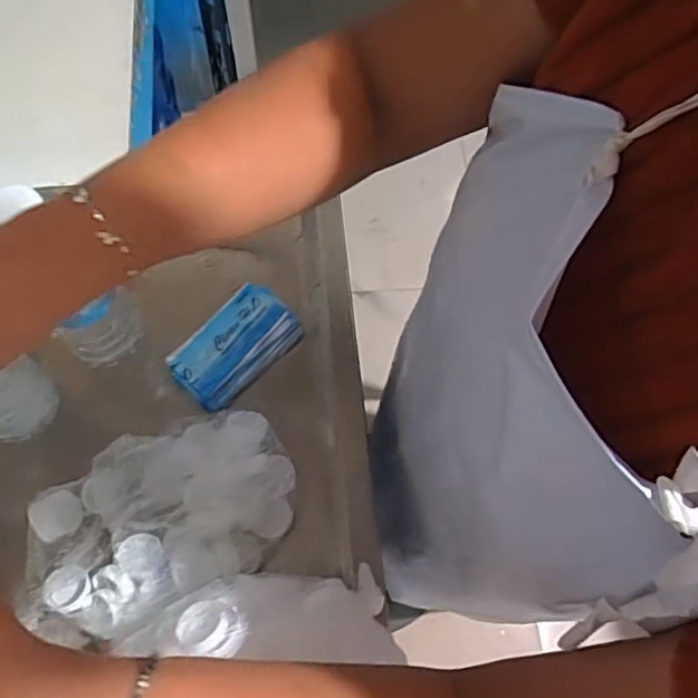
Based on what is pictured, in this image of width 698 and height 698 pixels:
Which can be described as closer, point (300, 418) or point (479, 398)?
point (479, 398)

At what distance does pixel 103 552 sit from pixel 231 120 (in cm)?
33.5

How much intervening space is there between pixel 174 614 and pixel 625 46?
39.7 cm

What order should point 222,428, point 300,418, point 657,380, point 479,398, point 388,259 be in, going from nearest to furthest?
point 657,380 < point 479,398 < point 222,428 < point 300,418 < point 388,259

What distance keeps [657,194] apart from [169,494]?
0.380 meters

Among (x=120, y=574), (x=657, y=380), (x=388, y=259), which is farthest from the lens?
(x=388, y=259)

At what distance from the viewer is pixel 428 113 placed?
1.189 feet

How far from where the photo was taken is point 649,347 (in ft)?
0.805

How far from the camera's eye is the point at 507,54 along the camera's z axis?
0.314m

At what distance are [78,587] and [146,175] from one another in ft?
1.059

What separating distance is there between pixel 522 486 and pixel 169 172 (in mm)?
220

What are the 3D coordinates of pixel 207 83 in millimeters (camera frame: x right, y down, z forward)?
(-357, -668, 1642)

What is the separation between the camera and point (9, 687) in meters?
0.272

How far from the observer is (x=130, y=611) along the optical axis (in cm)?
45.7

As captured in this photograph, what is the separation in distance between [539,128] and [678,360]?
0.123 m

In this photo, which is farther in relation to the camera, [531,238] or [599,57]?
[531,238]

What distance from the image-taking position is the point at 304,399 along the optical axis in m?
0.641

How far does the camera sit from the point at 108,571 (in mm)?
468

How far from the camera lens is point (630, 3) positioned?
0.245m

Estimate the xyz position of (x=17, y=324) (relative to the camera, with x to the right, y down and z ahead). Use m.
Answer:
(-0.138, -0.010, 0.272)

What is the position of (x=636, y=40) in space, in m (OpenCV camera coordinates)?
(0.109, -0.117, 0.247)

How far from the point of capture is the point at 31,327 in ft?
0.904

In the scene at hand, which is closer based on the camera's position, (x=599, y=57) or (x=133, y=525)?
(x=599, y=57)
